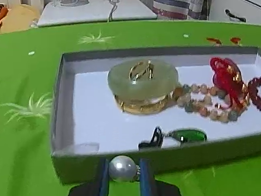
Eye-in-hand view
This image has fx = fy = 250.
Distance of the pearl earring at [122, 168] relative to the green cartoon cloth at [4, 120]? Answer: 6.9 in
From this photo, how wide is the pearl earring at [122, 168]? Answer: 0.6 in
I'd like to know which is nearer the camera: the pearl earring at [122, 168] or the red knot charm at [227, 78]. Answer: the pearl earring
